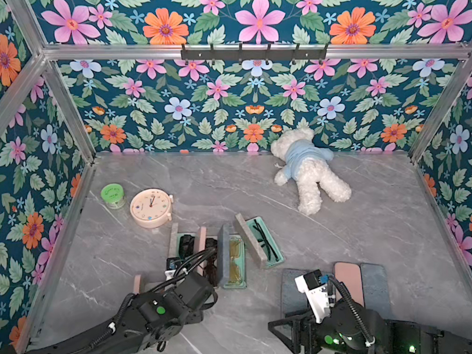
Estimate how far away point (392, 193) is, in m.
1.123
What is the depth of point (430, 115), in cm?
113.6
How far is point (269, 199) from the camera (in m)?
1.100
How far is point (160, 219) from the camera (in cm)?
101.7
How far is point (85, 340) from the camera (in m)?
0.498
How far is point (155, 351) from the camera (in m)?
0.818
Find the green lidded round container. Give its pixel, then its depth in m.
(112, 194), 1.051 m
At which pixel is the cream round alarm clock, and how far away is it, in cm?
(150, 207), 104.7 cm
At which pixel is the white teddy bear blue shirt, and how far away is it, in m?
(302, 158), 1.083 m
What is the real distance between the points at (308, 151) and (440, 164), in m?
0.446
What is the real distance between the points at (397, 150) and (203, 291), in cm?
95.2
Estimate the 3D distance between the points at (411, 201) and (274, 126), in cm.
50.8
